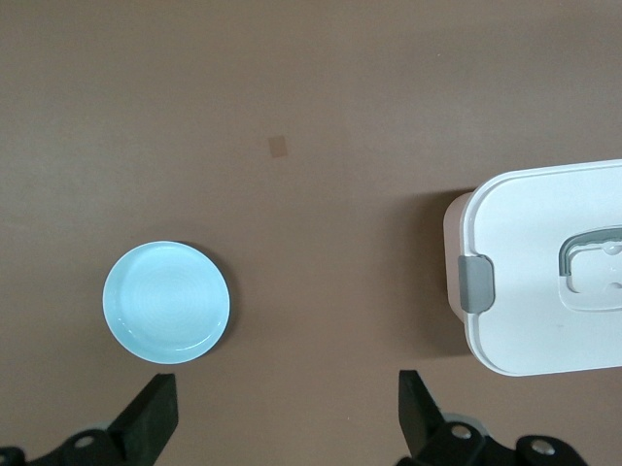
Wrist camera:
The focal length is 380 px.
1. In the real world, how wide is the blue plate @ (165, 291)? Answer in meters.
about 0.187m
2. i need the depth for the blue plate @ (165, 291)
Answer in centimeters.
about 56.4cm
